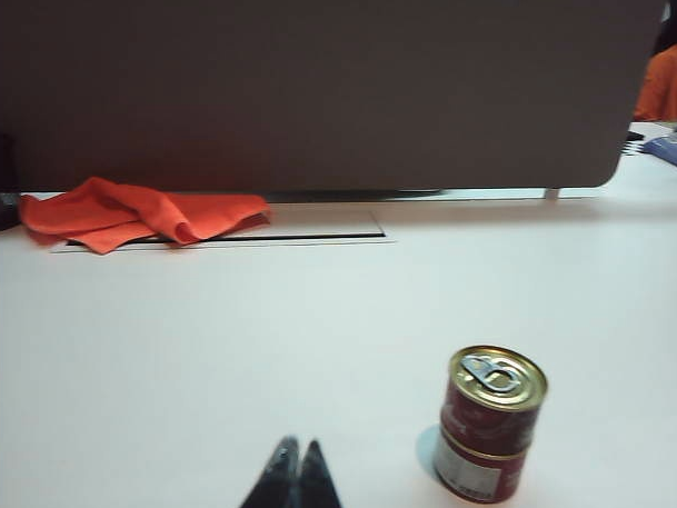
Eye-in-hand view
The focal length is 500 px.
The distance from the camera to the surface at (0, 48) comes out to 58.4cm.
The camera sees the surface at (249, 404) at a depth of 35.8cm.
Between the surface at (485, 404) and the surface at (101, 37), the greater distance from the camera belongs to the surface at (101, 37).
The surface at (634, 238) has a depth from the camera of 68.1cm.
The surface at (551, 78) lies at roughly 71.4cm from the camera.
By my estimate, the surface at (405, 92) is 68.7cm from the camera.
